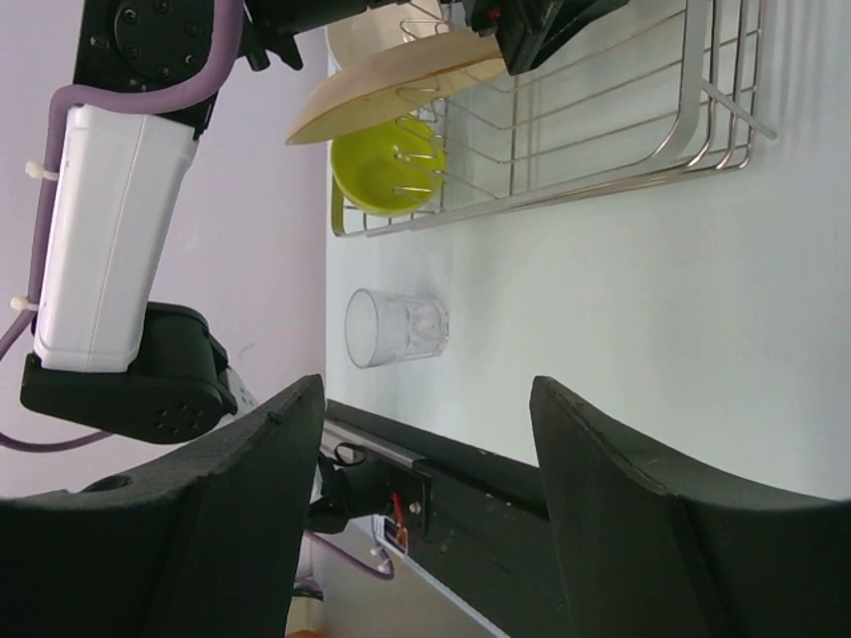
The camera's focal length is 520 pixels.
Moving sideways, through which edge could the dish rack near (645,103) leave the frame after the shorter trip: left or right?
Answer:
right
Which side should I shove the dish rack near (645,103) from, right or left, so it slides out of the frame across the more distant side edge?
Answer:
right
